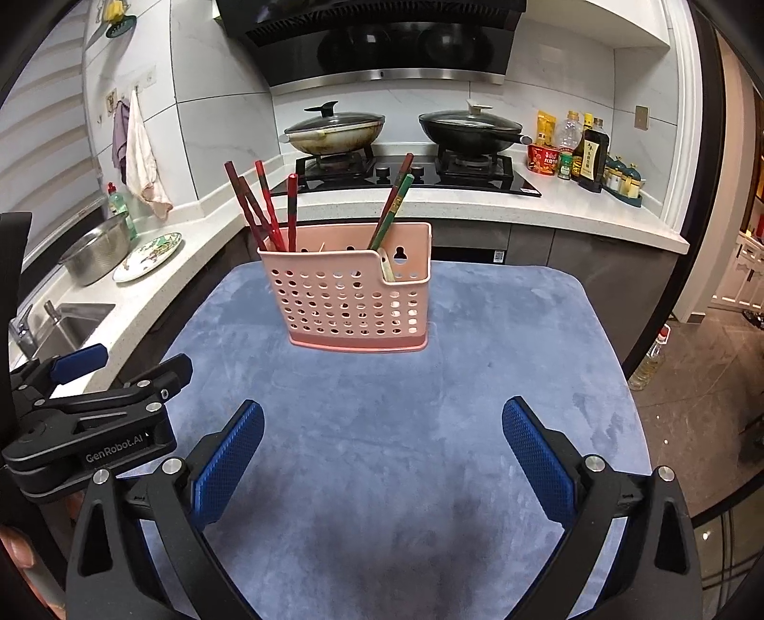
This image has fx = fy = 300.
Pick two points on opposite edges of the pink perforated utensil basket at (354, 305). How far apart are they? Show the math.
Actual size ≈ 15.7 cm
Opposite edges: (345, 223), (345, 351)
Size in pixels = 351 − 223 = 128 px
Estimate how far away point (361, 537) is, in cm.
20.9
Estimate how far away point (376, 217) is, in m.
0.64
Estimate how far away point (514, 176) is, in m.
0.76
